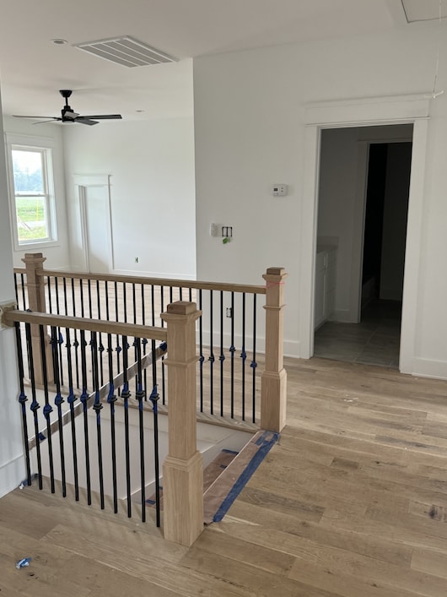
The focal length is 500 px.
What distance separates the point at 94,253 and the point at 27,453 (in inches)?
291

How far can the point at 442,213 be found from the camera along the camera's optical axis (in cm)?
396

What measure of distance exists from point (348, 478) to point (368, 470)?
0.49 feet

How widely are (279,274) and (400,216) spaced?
511 cm

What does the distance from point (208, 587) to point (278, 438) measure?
1269 mm

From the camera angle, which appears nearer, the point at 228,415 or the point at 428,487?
the point at 428,487

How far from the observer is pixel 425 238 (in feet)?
13.3

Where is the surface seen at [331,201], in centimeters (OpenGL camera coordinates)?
(128, 115, -587)

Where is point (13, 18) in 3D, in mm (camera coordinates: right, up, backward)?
(-1519, 2030, -3560)

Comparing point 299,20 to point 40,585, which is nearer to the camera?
point 40,585

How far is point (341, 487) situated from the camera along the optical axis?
2.62 m

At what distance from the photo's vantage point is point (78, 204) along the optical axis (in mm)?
9616

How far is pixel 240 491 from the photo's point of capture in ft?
8.51

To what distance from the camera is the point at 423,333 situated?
4184mm

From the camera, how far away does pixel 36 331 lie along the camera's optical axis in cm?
439

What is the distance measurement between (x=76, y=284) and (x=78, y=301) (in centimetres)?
184

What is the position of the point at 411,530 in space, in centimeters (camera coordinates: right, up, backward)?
(85, -105, -229)

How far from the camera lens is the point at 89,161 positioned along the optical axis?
9401mm

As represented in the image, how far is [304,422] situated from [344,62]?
290 cm

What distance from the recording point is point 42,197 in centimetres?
934

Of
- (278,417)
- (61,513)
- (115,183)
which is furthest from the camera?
(115,183)

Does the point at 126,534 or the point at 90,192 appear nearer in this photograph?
the point at 126,534

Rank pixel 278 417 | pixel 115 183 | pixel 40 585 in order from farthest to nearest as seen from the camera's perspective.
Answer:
pixel 115 183, pixel 278 417, pixel 40 585
